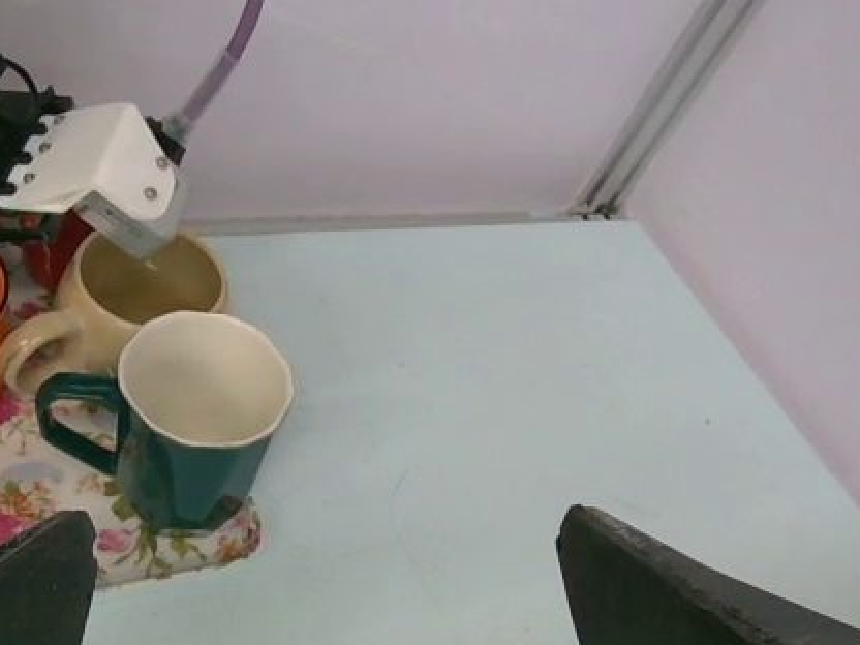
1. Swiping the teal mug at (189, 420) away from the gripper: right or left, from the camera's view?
Left
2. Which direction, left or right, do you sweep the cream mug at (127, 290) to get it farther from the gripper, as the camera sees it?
Left
